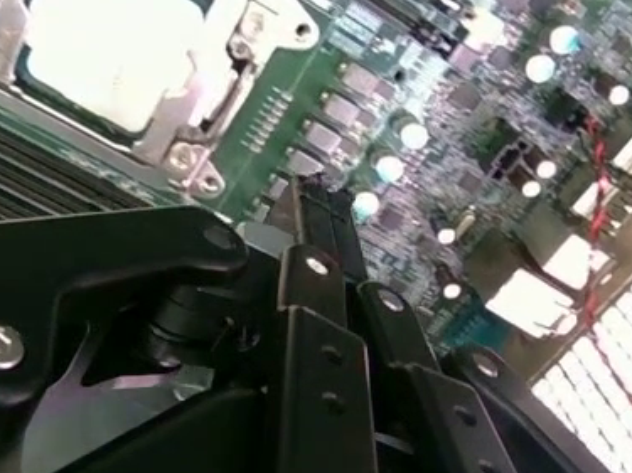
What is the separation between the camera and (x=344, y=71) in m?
0.200

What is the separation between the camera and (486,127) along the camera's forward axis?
216 mm

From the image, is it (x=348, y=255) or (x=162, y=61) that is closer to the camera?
(x=348, y=255)

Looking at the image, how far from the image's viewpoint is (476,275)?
227 mm

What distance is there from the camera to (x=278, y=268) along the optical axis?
11.9 centimetres

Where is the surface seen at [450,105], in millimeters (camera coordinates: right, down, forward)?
(41, -41, 212)

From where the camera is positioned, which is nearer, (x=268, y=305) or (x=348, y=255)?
(x=268, y=305)

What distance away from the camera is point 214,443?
7.8 centimetres

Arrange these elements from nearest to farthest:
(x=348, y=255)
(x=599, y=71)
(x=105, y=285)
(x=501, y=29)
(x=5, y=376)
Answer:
(x=5, y=376) < (x=105, y=285) < (x=348, y=255) < (x=501, y=29) < (x=599, y=71)

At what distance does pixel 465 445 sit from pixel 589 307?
0.141 metres

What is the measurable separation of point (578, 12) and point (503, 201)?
61 mm

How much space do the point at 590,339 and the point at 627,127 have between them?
2.56 inches

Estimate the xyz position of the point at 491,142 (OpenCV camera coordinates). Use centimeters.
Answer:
(5.5, -3.0, 21.7)

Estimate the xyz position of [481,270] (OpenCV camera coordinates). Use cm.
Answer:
(5.4, 1.1, 22.5)

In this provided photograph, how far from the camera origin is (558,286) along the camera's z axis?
21.2cm

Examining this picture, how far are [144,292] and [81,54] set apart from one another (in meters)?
0.114

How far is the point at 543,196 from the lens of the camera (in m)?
0.227

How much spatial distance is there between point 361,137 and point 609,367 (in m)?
0.099

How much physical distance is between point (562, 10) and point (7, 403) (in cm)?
18.9

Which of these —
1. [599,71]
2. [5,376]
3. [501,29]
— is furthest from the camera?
[599,71]

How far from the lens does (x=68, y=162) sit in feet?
0.685

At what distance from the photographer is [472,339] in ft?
0.796

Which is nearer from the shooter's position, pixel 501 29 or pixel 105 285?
pixel 105 285
